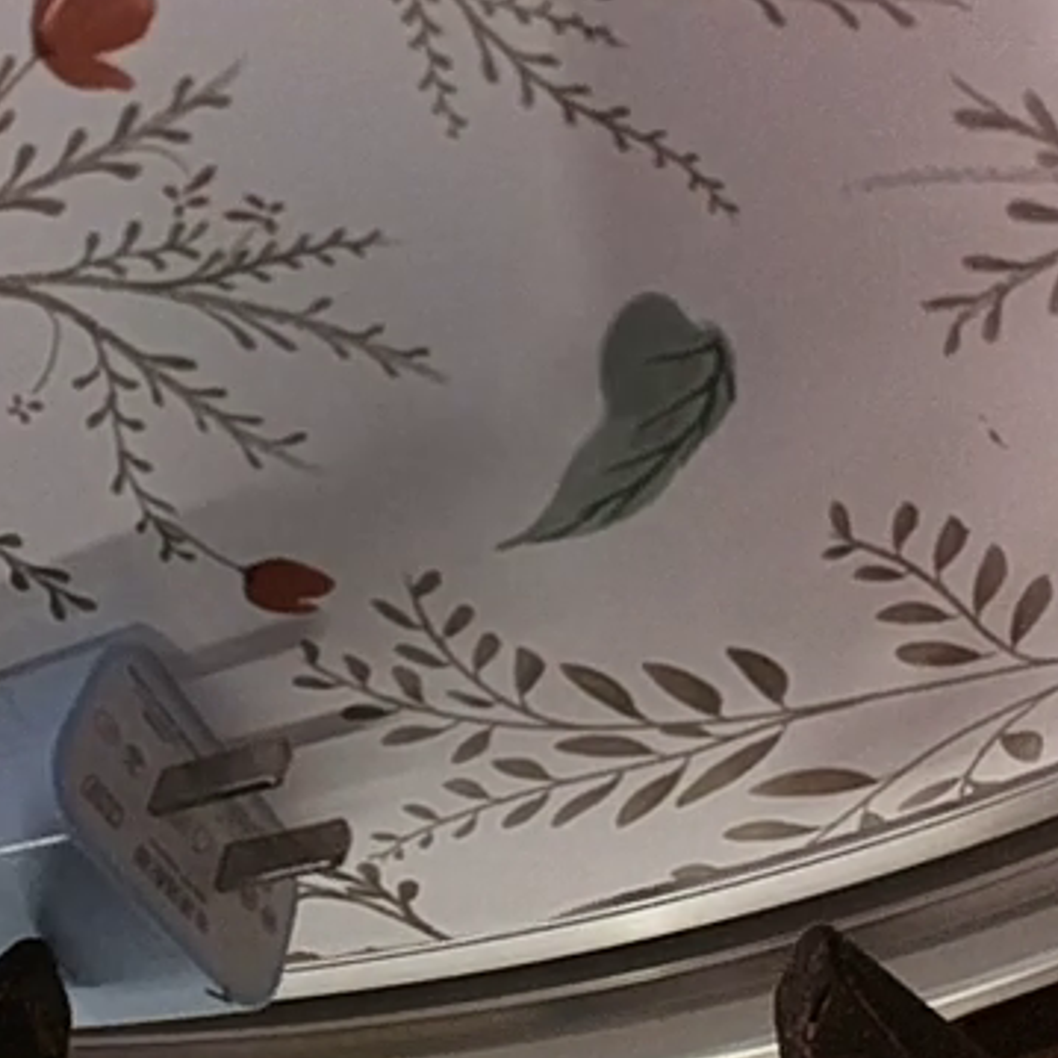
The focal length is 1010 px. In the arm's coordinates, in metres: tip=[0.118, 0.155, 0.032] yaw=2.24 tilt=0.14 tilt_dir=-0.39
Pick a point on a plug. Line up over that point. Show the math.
Plug: pixel (63, 806)
Going straight down, the gripper lands at: (446, 816)
Gap right in the picture ≈ -0.033 m
Gap up in the picture ≈ 0.022 m
Picture right, in the arm's axes = (cos(yaw), sin(yaw)) = (cos(2.24), sin(2.24)) = (-0.620, 0.784)
Picture up, in the arm's axes = (-sin(yaw), cos(yaw)) = (-0.784, -0.620)
Move = gap right × picture right + gap up × picture up = -0.033 × (-0.620, 0.784) + 0.022 × (-0.784, -0.620) = (0.003, -0.040) m
Target = tip + move = (0.118, 0.155) + (0.003, -0.040) = (0.121, 0.115) m
Distance to move = √(0.003² + (-0.040)²) = 0.040 m
Already lined up (within 0.02 m)? 0.040 ≥ 0.02, so no
